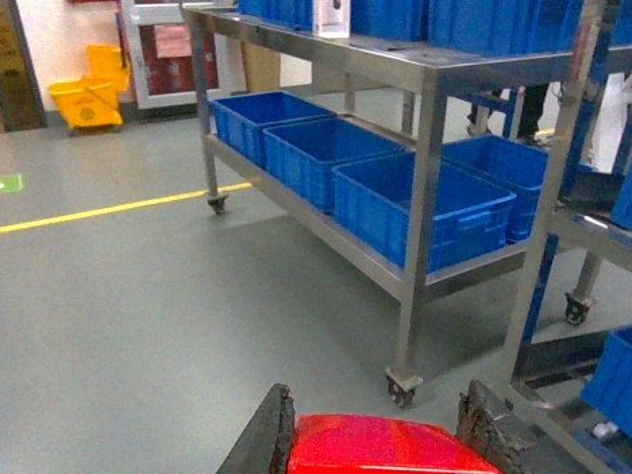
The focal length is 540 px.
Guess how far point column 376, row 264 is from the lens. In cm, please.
141.1 cm

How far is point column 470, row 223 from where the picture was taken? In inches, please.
53.2 in

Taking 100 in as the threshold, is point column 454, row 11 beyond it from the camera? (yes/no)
No

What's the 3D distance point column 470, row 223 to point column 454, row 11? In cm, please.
52.8 cm

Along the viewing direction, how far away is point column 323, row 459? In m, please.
0.073 m

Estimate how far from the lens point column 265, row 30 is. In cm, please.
170.8 cm

